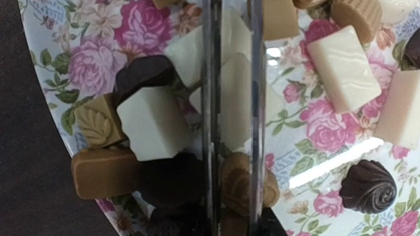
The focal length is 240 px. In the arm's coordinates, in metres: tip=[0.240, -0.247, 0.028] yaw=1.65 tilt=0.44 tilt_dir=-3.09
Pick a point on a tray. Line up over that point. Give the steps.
Tray: at (102, 15)
Spot straight below the gripper: (232, 214)
Offset right in the image ≈ -0.066 m
Offset up in the image ≈ 0.093 m
Image right, in the arm's axes = (cos(yaw), sin(yaw)) = (cos(1.65), sin(1.65)) = (-0.079, 0.997)
Image up, in the arm's axes = (-sin(yaw), cos(yaw)) = (-0.997, -0.079)
Move = offset right × image right + offset up × image up = -0.066 × (-0.079, 0.997) + 0.093 × (-0.997, -0.079) = (-0.088, -0.073) m
Target = tip + move = (0.240, -0.247) + (-0.088, -0.073) = (0.152, -0.320) m
Distance to move = √((-0.088)² + (-0.073)²) = 0.114 m
Lined up to begin with (within 0.02 m)? 0.114 ≥ 0.02, so no
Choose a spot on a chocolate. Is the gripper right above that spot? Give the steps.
Chocolate: at (343, 65)
Spot straight below the gripper: (232, 214)
Offset right in the image ≈ 0.045 m
Offset up in the image ≈ 0.065 m
Image right, in the arm's axes = (cos(yaw), sin(yaw)) = (cos(1.65), sin(1.65)) = (-0.079, 0.997)
Image up, in the arm's axes = (-sin(yaw), cos(yaw)) = (-0.997, -0.079)
Move = offset right × image right + offset up × image up = 0.045 × (-0.079, 0.997) + 0.065 × (-0.997, -0.079) = (-0.068, 0.040) m
Target = tip + move = (0.240, -0.247) + (-0.068, 0.040) = (0.172, -0.207) m
Distance to move = √((-0.068)² + 0.040²) = 0.079 m
Lined up (within 0.02 m)? 0.079 ≥ 0.02, so no
